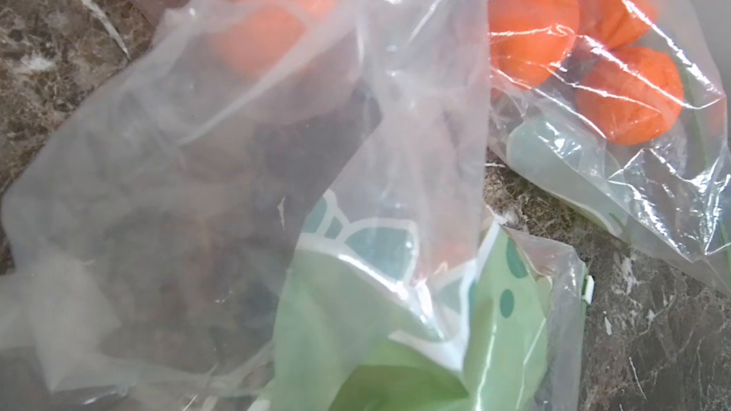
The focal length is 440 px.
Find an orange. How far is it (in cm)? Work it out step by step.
Pixel: (630, 96)
Endpoints: (599, 59), (669, 129)
Apparent size = sqrt((669 - 599)^2 + (129 - 59)^2) = 99 px
Real size ≈ 5.6 cm
Distance from the camera = focal length * real size / apparent size = 440 * 5.6 / 99 = 24.9 cm
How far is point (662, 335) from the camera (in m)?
0.323
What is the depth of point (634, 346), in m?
0.308
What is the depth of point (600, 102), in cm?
26.6
